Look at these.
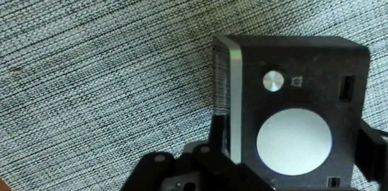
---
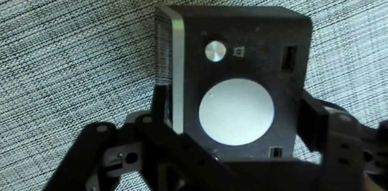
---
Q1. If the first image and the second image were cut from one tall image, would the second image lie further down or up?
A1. Down.

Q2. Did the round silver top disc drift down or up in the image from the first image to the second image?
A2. Up.

